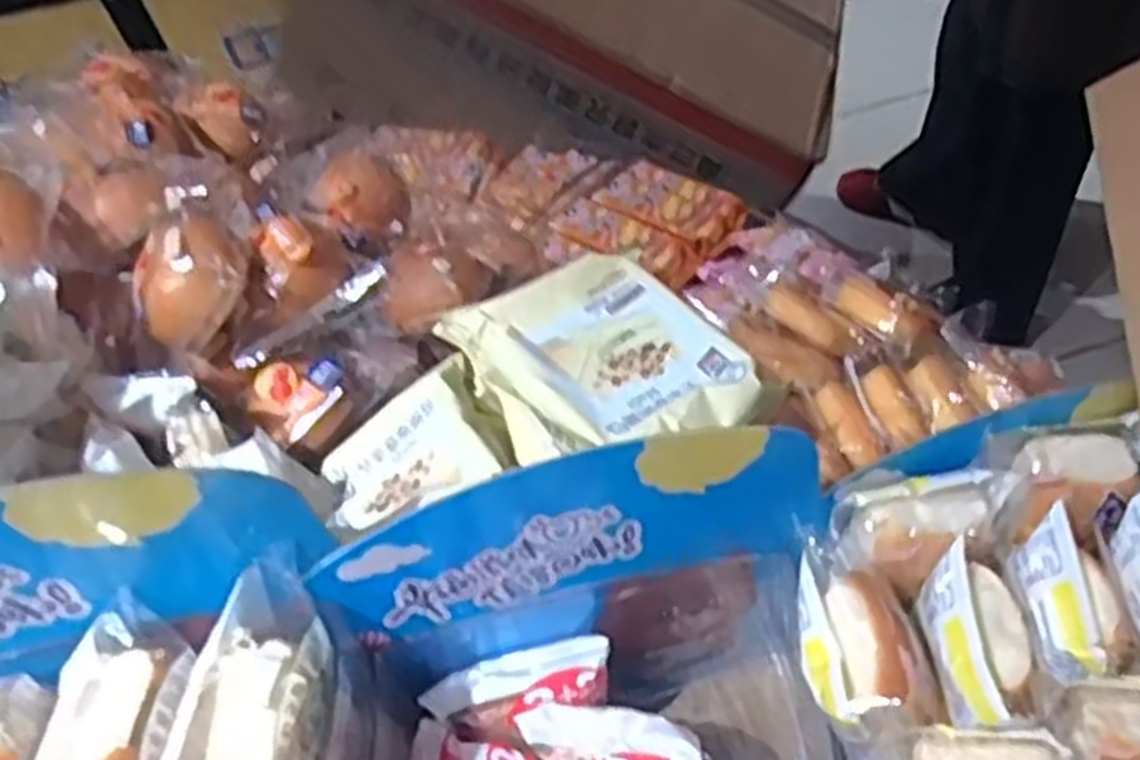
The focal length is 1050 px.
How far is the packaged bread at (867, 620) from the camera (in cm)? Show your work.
Edge pixels: (813, 539), (874, 709)
Real span ≈ 9.7 cm
Span in the image = √((874 - 813)² + (709 - 539)²) = 181 px
Depth = focal length · real span / span in the image = 1050 · 9.7 / 181 = 56.3 cm
